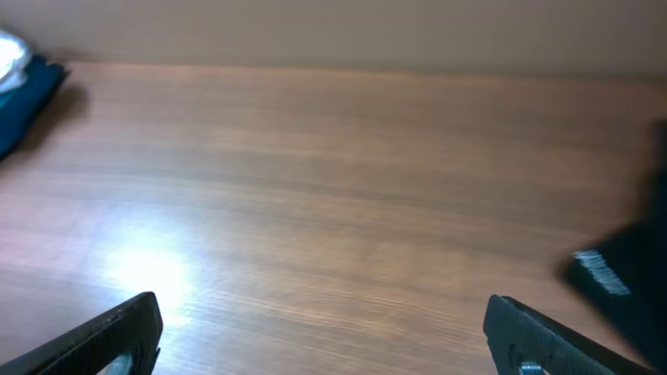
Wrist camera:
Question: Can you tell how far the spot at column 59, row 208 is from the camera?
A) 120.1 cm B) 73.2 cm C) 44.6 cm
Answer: C

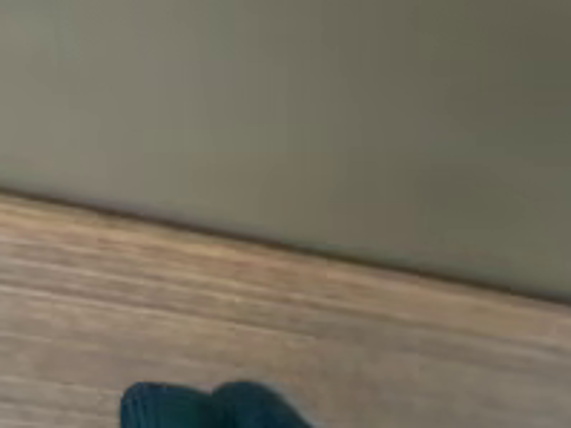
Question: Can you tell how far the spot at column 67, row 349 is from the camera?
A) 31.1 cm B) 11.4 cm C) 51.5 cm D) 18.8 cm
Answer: A

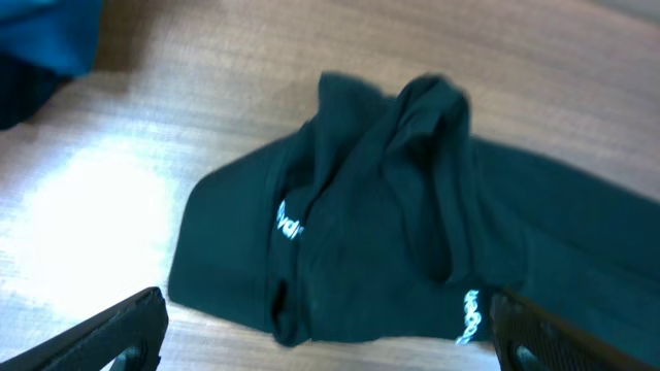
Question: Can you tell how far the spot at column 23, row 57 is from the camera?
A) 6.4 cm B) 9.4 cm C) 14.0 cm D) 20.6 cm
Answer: D

